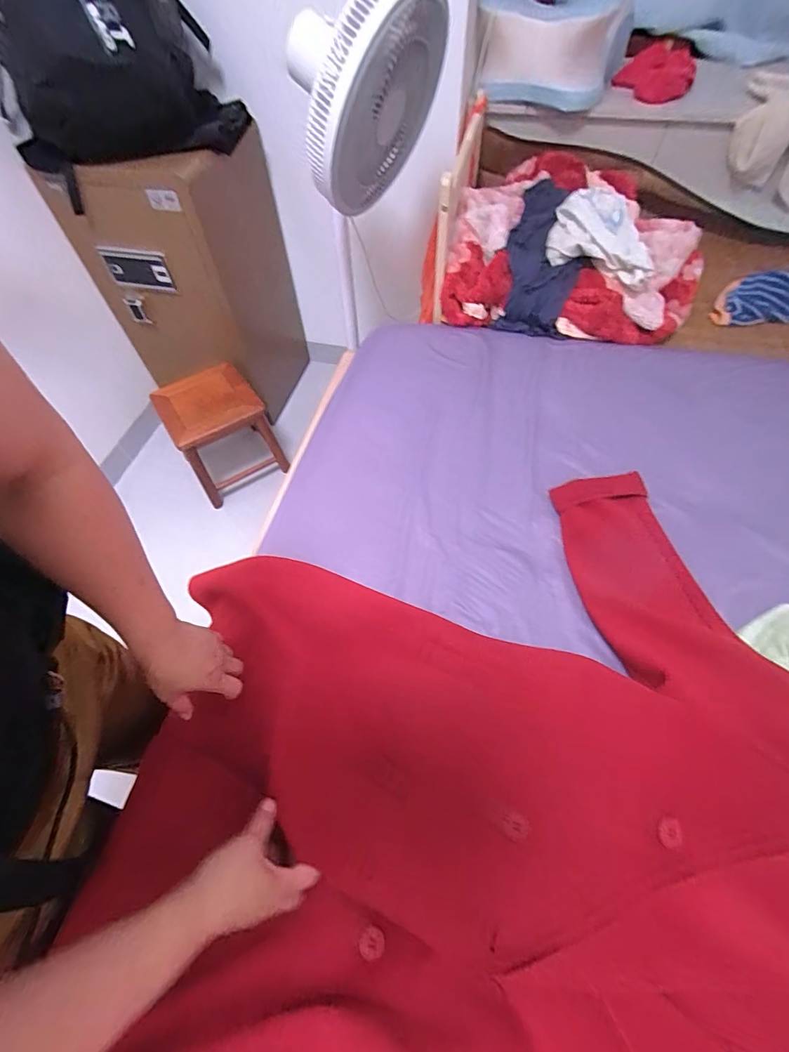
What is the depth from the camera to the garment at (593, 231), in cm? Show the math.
Opposite edges: (545, 255), (650, 255)
Real size parallel to the image plane ≈ 20.1 cm
Apparent size = 650 − 545 = 105 px
Focal length ≈ 430 px
Depth = focal length × real size ÷ apparent size = 430 × 20.1 ÷ 105 = 82.3 cm
